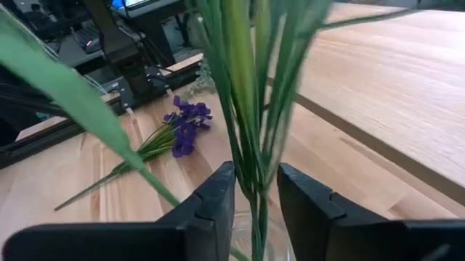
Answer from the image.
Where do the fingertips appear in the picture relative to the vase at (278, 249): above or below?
Above.
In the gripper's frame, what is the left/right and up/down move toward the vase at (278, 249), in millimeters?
Right by 32 mm and down by 147 mm.
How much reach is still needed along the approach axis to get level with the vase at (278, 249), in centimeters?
Approx. 9.1 cm.
